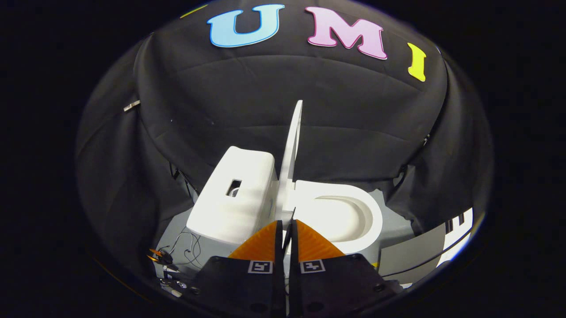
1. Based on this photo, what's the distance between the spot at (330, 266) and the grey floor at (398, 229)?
1281 millimetres
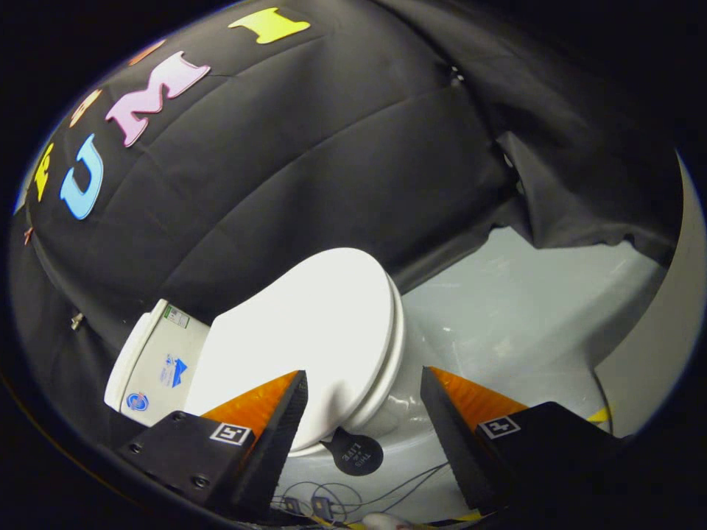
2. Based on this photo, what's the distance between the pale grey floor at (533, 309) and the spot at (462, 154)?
571 millimetres
